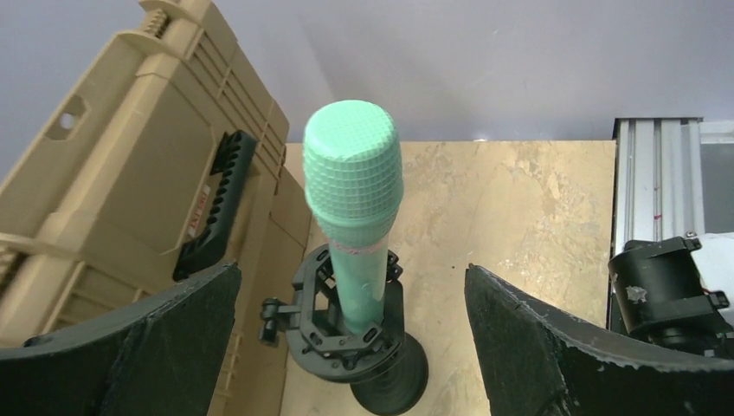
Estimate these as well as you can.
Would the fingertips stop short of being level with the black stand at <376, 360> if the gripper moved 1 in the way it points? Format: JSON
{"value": false}
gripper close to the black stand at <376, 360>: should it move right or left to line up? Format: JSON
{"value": "right"}
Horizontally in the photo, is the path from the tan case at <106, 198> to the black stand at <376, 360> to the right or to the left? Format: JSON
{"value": "right"}
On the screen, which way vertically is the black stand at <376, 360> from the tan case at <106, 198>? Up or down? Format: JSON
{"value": "down"}
